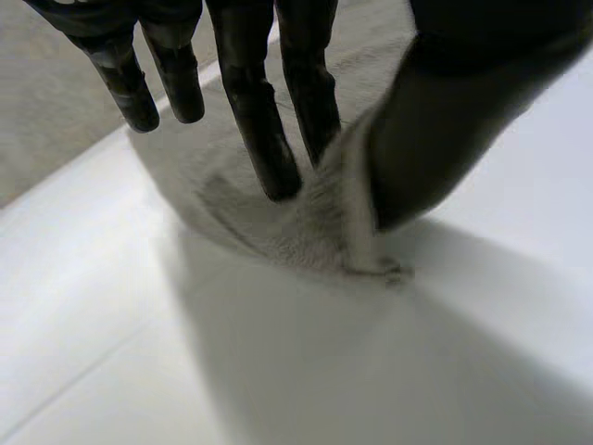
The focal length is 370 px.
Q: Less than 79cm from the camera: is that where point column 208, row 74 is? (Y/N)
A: Y.
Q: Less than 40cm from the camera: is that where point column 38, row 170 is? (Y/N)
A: N.
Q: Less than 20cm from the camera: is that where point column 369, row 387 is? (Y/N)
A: Y.
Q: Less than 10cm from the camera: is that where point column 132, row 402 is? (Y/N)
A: N.
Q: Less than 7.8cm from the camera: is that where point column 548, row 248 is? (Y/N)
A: N.
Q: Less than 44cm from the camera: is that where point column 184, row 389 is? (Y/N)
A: Y.
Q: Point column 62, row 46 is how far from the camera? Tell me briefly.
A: Point column 62, row 46 is at a depth of 52.9cm.
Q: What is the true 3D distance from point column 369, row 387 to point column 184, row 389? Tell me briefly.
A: As the crow flies, point column 369, row 387 to point column 184, row 389 is 9.5cm.
